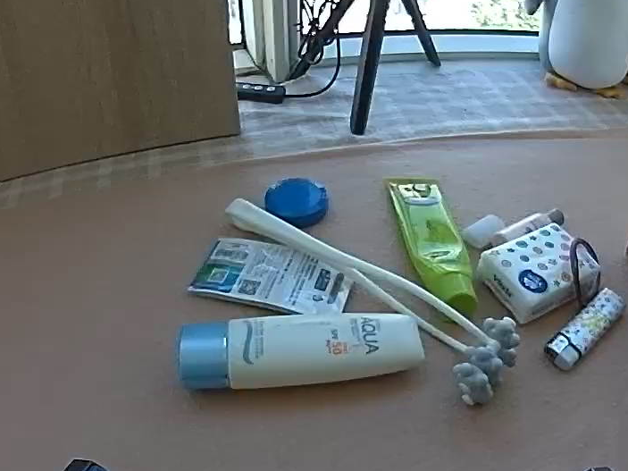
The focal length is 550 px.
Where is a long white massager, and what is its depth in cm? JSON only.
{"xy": [385, 290], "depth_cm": 37.9}
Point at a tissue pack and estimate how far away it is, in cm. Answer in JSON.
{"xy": [537, 272], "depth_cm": 35.4}
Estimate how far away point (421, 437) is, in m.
0.306
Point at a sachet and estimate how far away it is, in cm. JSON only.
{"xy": [269, 276], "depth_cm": 37.3}
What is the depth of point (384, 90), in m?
0.574
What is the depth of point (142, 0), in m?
0.403
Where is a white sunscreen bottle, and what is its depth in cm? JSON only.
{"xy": [300, 354], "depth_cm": 31.1}
